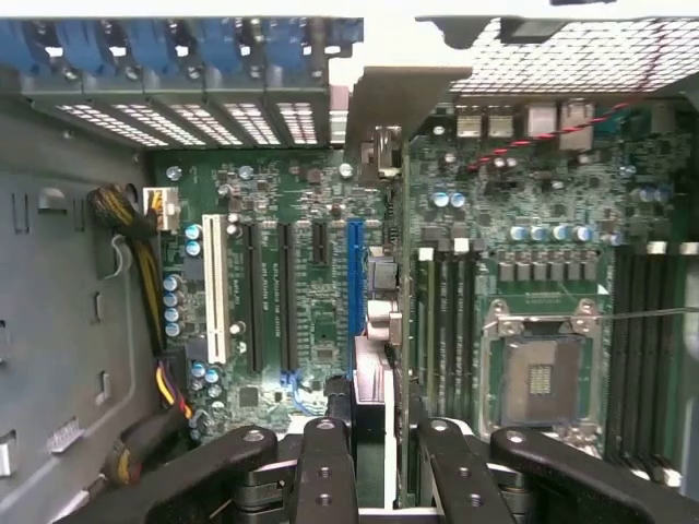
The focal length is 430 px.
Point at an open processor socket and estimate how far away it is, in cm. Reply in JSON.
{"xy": [541, 377], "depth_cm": 26.7}
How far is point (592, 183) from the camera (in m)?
0.258
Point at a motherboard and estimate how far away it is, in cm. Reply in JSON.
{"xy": [310, 361], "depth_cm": 26.3}
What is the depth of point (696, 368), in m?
0.263
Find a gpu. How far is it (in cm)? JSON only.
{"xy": [370, 384], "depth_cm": 12.6}
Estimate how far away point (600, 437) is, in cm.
27.2
